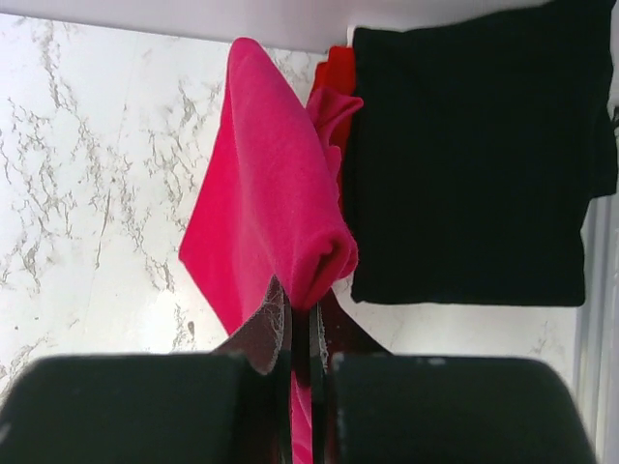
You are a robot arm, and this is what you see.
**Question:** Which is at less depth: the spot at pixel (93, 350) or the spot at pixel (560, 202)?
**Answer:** spot at pixel (560, 202)

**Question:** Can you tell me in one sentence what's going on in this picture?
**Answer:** A dark gripper holds up a bright pink piece of fabric over a white, marble-patterned surface, with a folded black cloth and a bit of red fabric beside it.

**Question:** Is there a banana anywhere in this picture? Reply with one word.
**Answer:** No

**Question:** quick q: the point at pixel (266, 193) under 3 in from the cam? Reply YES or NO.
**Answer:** NO

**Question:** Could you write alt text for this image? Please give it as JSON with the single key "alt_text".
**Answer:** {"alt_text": "A black gripper pinching bright pink fabric above a white marbled surface, next to neatly folded black cloth and some red fabric."}

